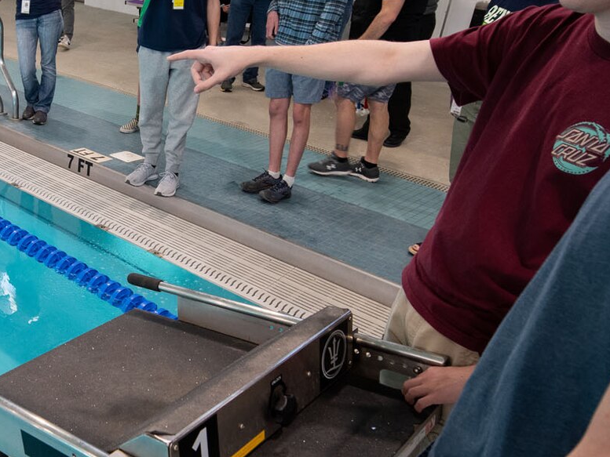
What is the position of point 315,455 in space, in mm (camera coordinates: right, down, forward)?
(6, 387, 1134)

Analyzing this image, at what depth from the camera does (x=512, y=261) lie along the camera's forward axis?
137 cm

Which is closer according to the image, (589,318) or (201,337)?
(589,318)

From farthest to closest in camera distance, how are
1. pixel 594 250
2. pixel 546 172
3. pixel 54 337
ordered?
pixel 54 337 > pixel 546 172 > pixel 594 250

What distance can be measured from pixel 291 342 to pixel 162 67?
9.78 feet

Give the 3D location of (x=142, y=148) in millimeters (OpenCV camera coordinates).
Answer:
(-1089, -521, 4179)

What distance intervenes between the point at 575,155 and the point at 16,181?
3415mm

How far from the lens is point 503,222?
137cm

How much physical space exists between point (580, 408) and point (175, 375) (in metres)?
0.74

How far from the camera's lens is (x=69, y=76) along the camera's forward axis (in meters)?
6.28

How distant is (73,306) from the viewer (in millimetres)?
3015

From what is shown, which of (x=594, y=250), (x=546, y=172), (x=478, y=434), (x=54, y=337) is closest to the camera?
(x=594, y=250)

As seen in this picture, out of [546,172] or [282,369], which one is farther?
[546,172]

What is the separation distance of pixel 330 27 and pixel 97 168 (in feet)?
5.30

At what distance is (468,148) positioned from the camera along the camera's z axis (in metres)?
1.50

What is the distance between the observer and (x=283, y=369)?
112 centimetres

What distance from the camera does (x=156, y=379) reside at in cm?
126

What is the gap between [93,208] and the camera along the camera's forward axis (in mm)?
3643

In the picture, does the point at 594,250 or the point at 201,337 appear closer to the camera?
the point at 594,250

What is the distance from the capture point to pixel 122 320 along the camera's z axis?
1.49 m

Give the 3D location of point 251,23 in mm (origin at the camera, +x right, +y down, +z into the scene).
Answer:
(-660, -2216, 7263)

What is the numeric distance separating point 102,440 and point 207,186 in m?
3.17

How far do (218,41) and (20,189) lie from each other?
5.19ft
